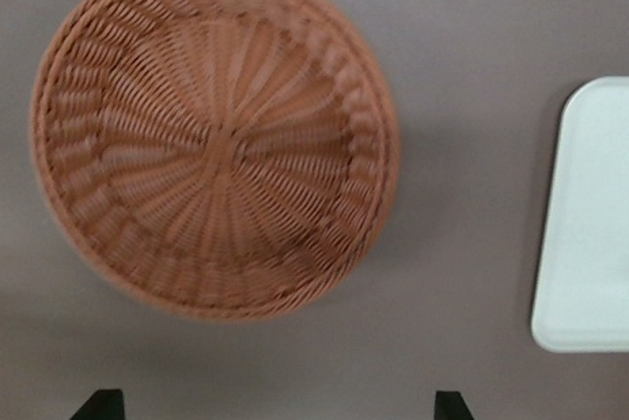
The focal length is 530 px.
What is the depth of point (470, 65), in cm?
44.4
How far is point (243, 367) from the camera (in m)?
0.55
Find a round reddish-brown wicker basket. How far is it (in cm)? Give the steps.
Location: (215, 127)
Opposite edges: (31, 137), (398, 137)
Span in the image = 398 − 31 = 367 px
Physical span ≈ 28.8 cm
Distance = focal length × physical span ÷ span in the image = 530 × 28.8 ÷ 367 = 41.6 cm
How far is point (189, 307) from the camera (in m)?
0.47
